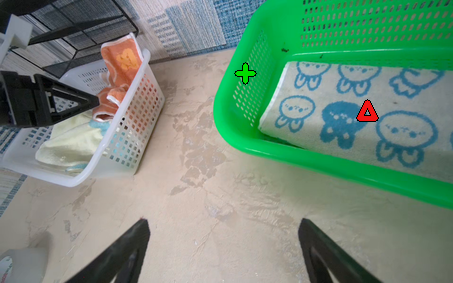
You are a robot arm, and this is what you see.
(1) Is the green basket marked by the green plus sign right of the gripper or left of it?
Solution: right
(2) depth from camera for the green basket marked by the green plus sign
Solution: around 230 mm
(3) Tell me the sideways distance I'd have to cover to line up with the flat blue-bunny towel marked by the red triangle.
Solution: 187 mm to the right
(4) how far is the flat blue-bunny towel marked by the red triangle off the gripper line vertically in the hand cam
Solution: 27 mm up
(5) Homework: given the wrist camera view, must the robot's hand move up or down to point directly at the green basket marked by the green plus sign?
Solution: up
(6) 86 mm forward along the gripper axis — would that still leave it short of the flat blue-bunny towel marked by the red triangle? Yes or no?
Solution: yes
